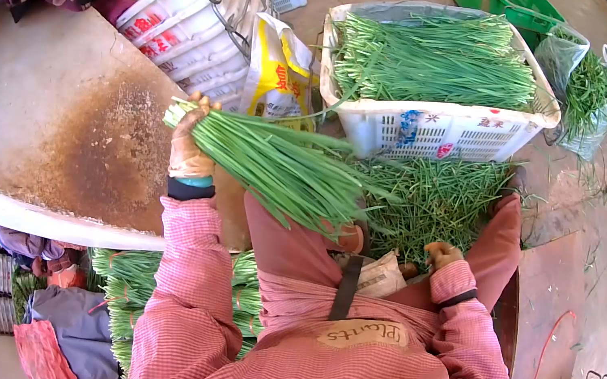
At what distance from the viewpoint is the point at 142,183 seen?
0.401 meters

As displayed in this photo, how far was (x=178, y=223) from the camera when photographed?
0.957 ft

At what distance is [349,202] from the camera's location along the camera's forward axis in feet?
1.315

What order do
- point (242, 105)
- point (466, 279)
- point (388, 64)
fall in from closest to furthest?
point (466, 279) < point (388, 64) < point (242, 105)

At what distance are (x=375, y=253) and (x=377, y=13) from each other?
2.655 feet

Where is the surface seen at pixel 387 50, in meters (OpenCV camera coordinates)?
(0.229, -0.386, 0.579)

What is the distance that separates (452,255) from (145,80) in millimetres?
729

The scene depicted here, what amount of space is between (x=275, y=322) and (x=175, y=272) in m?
0.242

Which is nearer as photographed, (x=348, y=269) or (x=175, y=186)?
(x=175, y=186)

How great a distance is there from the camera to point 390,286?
0.475 meters

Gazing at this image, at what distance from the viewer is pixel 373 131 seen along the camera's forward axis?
0.634 meters

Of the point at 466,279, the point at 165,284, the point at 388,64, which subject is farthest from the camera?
the point at 388,64

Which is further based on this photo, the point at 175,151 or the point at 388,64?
the point at 388,64

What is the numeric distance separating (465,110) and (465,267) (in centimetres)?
33.8

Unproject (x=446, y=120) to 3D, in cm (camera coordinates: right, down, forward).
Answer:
(34.9, -17.2, 51.9)

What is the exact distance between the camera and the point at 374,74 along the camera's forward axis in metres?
0.544

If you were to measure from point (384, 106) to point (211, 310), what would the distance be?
1.653ft

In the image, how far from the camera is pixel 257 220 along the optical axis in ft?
1.534

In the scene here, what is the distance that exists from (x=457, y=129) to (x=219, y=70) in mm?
647

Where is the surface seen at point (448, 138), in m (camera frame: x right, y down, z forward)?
(0.397, -0.145, 0.590)

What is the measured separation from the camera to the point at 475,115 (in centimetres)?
45.1

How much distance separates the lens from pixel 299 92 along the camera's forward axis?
0.931 meters

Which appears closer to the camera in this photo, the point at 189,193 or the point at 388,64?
the point at 189,193
